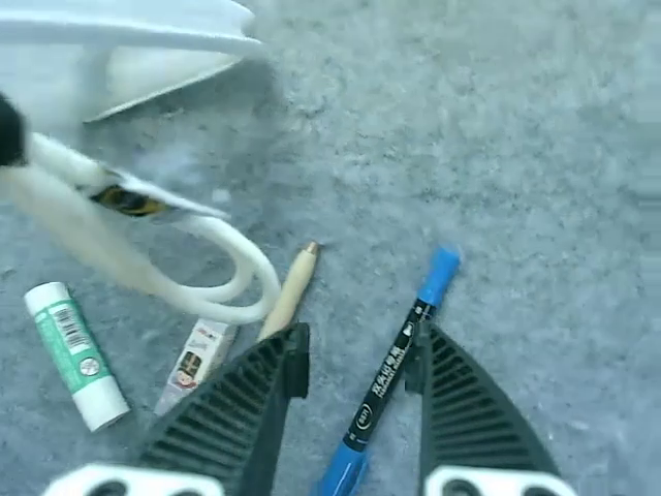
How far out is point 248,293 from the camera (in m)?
0.24

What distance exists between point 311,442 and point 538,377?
111 mm

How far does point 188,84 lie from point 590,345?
0.24m

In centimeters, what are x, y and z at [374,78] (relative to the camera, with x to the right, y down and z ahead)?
(1.6, -8.7, 23.6)

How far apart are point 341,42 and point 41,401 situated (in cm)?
25.8

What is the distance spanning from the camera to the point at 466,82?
22.6cm

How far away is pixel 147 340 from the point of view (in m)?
0.25

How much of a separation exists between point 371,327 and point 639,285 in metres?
0.12

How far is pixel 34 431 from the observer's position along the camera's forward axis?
0.866ft

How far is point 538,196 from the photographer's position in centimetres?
21.3

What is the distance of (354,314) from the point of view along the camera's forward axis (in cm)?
22.7

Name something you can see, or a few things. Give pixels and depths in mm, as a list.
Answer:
- blue-capped black marker [398, 360]: 213 mm

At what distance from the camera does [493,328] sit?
213mm

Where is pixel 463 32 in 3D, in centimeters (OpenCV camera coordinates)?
(5.9, -10.6, 22.8)

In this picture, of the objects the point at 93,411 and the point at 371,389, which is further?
the point at 93,411

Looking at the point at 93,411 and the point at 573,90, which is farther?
the point at 93,411

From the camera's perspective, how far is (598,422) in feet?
0.66

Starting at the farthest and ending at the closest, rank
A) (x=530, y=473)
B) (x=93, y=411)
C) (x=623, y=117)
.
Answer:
(x=93, y=411) > (x=623, y=117) > (x=530, y=473)
